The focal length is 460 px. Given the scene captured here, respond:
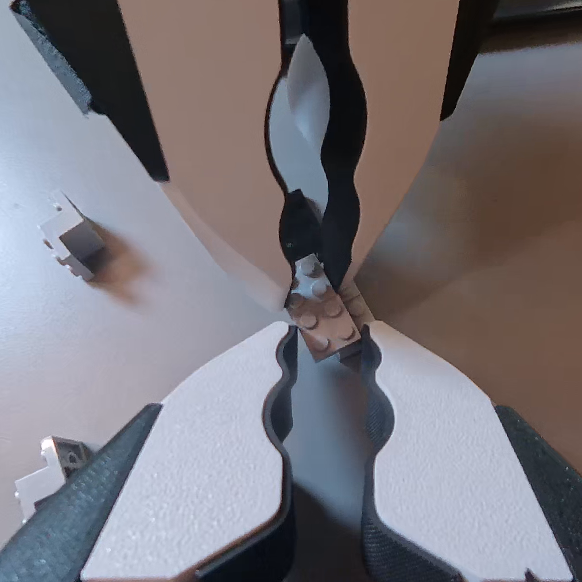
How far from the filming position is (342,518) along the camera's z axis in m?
0.131

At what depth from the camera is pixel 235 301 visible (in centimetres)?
16.4

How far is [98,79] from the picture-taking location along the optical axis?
0.087 m

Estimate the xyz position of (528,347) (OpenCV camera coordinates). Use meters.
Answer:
(0.080, 0.020, 0.147)

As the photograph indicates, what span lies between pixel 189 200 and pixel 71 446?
3.59 inches

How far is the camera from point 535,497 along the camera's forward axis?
6.8 cm

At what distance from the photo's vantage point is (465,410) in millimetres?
88

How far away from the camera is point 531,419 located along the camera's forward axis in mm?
137

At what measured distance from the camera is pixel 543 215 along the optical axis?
16.7cm

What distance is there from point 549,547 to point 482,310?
4.06 inches

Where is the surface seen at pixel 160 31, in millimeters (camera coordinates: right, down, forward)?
(-21, -42, 87)

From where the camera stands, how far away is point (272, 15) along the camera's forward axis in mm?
91

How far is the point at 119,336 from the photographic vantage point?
0.162 metres

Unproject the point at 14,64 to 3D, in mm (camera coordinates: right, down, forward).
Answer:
(-111, -89, 217)
